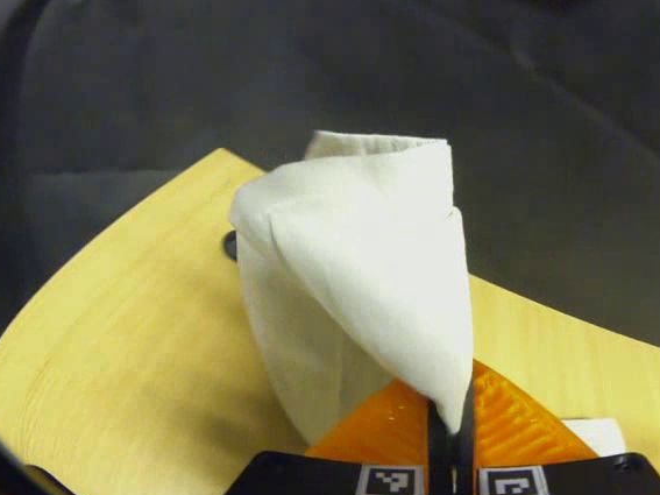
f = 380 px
Query: How far away does the point at column 249, row 7 sit from the point where this was shot, in millimeters?
Result: approximately 341 mm
Query: Please report the distance between the lens and the point at column 160, row 347. Give it in millimeters.
Result: approximately 321 mm
Query: Can you tell me whether the point at column 576, row 191 or the point at column 459, row 431 is closer to the camera?
Result: the point at column 459, row 431
